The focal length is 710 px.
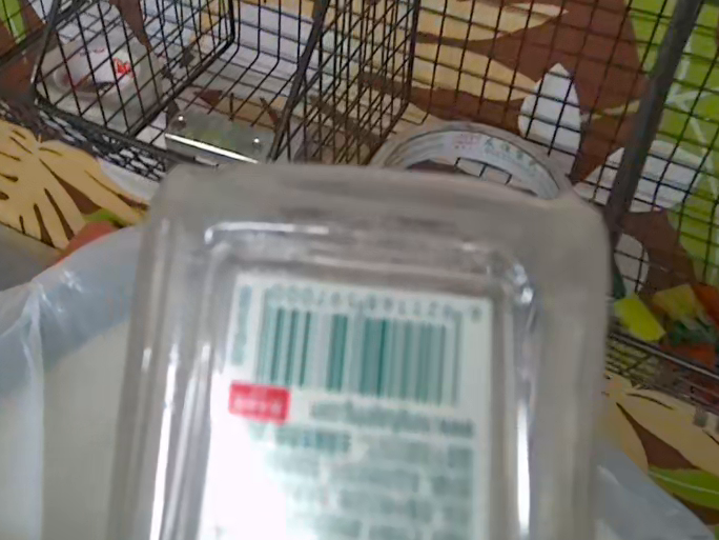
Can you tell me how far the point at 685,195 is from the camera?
380 millimetres

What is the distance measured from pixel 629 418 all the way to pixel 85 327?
38.2 centimetres

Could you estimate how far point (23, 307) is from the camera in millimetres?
235

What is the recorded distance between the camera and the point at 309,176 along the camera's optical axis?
72mm

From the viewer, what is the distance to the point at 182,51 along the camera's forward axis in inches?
17.66

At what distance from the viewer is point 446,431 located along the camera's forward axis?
67 millimetres

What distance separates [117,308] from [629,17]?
26.0 centimetres

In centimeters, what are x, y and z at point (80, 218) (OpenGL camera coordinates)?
(-25.8, 4.6, -63.4)

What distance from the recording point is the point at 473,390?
0.221 feet

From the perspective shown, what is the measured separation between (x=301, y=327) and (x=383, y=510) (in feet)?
0.06

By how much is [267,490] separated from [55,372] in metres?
0.21

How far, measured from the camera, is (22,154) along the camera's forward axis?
61.1 cm

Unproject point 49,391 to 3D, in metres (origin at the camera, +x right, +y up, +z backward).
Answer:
(-0.112, -0.040, -0.252)

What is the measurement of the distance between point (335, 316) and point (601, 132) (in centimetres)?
34.1

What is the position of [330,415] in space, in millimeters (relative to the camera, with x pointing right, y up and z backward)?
(-3, -12, -67)

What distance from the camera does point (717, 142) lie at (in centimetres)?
35.6

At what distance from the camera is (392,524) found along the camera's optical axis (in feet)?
0.22

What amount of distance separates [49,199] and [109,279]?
0.43 metres
